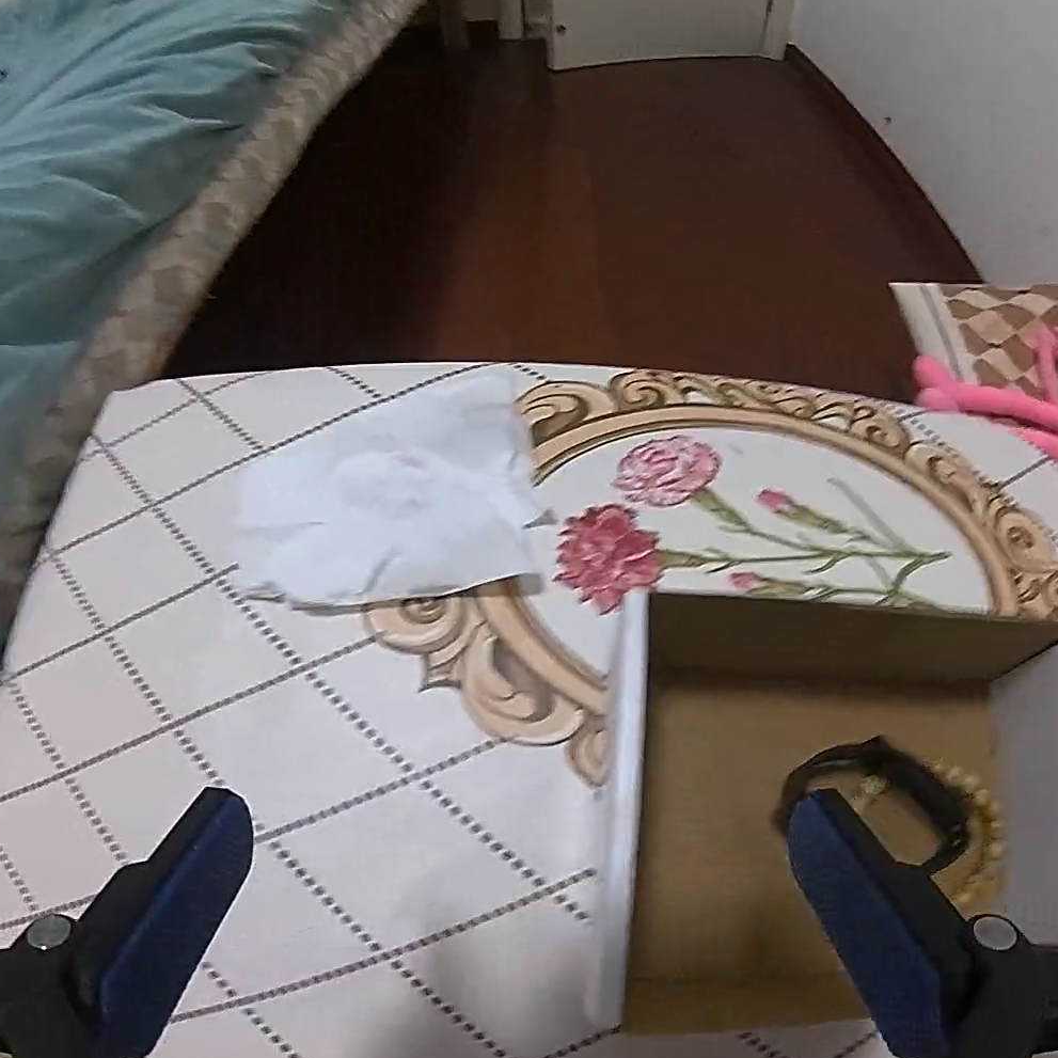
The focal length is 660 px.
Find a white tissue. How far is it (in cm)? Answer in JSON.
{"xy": [414, 496], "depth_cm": 27.1}
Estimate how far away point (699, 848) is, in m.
0.22
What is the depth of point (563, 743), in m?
0.24
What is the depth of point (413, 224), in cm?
104.6
